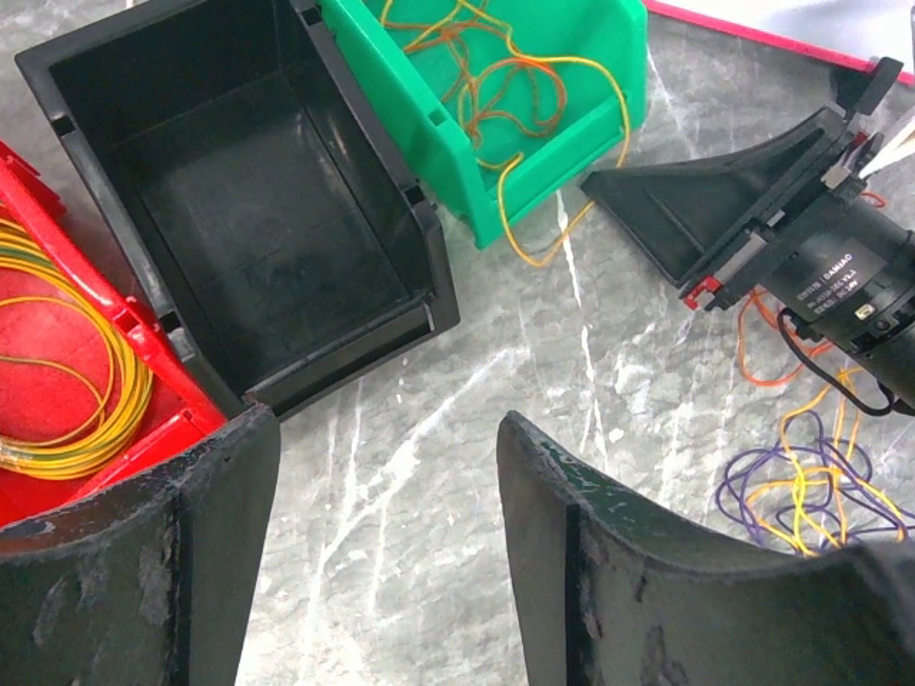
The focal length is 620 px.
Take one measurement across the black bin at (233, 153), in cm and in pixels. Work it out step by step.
Actual size ≈ 11.5 cm
Opposite edges: (125, 251), (373, 114)
Apparent size = √((373 - 125)² + (251 - 114)²) = 283 px
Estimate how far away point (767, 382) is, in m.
0.367
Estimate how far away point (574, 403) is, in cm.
34.7
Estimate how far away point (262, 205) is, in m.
0.329
